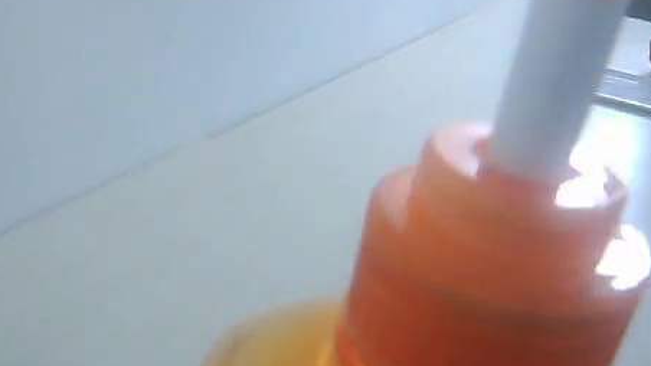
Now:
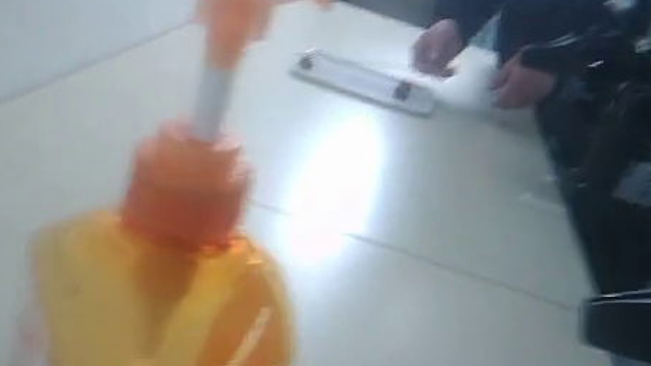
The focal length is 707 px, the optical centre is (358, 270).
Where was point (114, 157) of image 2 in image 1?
[342, 184]
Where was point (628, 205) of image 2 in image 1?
out of view
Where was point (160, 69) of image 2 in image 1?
[392, 85]
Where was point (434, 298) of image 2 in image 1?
out of view
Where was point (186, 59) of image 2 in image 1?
[419, 73]
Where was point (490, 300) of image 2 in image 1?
out of view
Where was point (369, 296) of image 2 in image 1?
out of view
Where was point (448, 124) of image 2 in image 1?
out of view
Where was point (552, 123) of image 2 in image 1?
out of view
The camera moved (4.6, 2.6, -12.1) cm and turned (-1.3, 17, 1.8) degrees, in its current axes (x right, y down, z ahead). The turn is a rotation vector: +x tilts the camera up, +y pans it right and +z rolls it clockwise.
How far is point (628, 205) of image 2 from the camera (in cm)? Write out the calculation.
Match in image 1: out of view, so can't triangulate
Estimated depth ≈ 91.1 cm
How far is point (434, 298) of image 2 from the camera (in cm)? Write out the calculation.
Match in image 1: out of view, so can't triangulate
Estimated depth ≈ 64.9 cm
